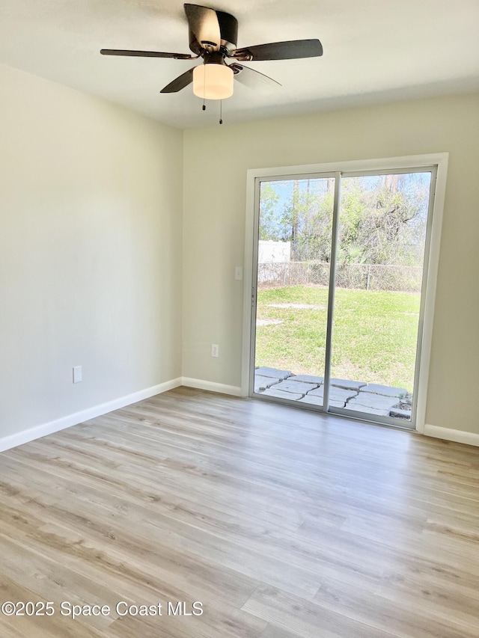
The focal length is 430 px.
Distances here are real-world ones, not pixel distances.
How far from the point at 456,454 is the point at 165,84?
10.7 ft

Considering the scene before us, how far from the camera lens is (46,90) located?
9.68 feet

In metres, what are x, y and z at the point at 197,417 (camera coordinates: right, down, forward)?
(-0.34, 0.82, 3.56)

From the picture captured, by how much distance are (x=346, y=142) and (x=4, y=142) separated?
247cm

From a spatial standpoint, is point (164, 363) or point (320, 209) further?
point (164, 363)

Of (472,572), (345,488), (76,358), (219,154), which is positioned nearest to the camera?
(472,572)

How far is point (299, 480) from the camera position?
8.45 feet

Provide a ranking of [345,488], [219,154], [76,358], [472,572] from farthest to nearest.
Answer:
[219,154], [76,358], [345,488], [472,572]

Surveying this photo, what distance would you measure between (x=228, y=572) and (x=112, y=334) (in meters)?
2.30

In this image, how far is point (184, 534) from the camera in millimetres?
2051

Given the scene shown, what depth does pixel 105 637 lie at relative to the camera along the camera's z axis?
58.6 inches

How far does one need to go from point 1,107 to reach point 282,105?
6.45 feet

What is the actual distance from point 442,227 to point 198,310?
231 cm

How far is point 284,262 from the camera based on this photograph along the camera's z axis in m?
3.84

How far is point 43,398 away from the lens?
313cm

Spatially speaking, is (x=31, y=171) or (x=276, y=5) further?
(x=31, y=171)

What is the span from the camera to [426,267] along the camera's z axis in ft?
10.7

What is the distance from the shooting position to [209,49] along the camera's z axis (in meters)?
2.14

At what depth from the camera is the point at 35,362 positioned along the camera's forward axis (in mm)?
3045

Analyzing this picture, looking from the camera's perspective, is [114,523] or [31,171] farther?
[31,171]

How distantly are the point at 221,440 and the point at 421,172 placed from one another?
2.48 meters

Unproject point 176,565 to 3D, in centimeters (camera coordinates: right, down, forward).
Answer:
(-27, 105, 184)

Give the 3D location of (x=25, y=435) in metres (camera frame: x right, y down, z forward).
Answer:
(-1.49, 0.82, 3.01)
